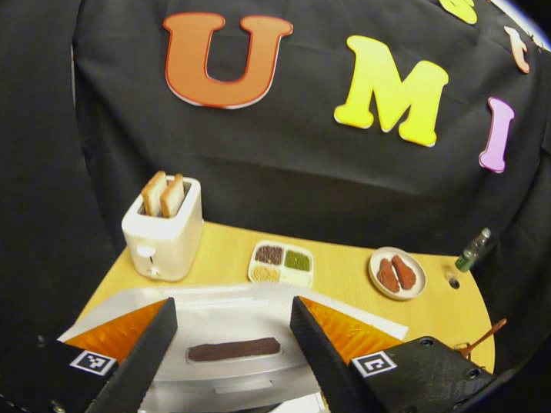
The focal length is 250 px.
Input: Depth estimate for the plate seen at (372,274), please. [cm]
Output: 54.8
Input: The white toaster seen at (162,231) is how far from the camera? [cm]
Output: 37.6
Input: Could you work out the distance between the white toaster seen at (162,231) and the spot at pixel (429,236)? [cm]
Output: 88.8
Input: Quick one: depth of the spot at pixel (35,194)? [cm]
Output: 39.5
